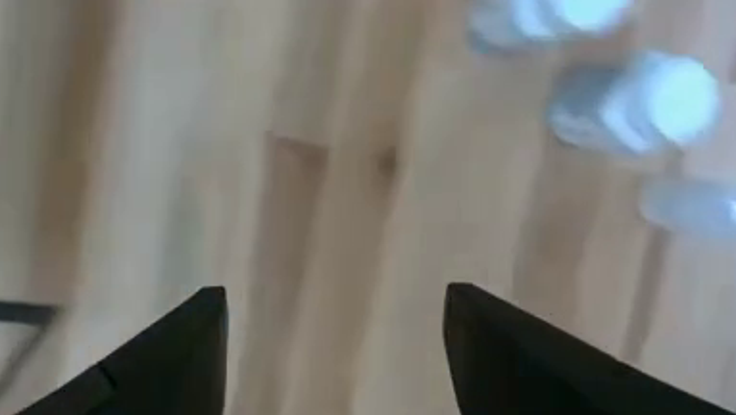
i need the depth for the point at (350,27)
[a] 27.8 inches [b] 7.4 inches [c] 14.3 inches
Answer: [c] 14.3 inches
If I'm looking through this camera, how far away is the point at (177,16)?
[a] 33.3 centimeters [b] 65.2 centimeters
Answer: [a] 33.3 centimeters
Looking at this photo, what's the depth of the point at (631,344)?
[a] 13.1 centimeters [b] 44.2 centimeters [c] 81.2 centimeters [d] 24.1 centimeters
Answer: [b] 44.2 centimeters
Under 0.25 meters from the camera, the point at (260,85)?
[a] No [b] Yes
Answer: [a] No
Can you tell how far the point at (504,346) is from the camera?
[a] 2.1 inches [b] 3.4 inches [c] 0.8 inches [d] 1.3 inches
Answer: [b] 3.4 inches
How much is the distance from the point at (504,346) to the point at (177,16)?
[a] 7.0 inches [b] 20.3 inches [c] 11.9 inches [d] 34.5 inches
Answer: [c] 11.9 inches
